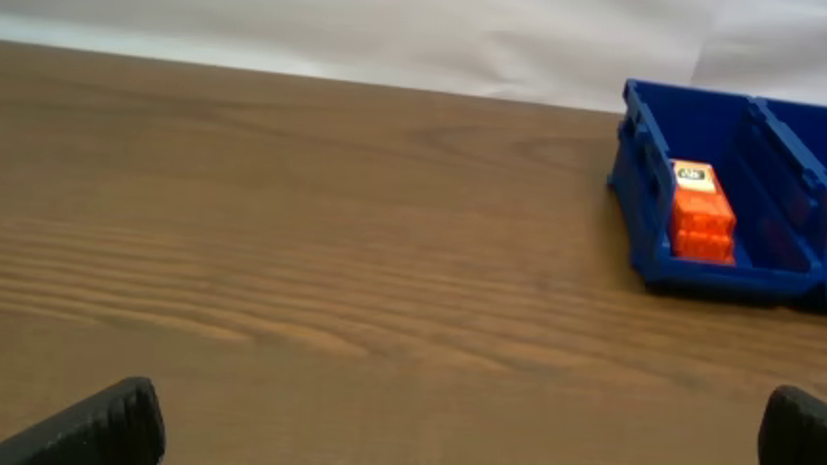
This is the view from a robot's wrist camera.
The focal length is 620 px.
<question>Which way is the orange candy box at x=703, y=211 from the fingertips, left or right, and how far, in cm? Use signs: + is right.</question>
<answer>+14.4</answer>
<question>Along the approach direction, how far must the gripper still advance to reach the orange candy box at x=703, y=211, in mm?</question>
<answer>287</answer>
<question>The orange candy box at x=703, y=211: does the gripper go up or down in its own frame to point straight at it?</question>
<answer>down</answer>
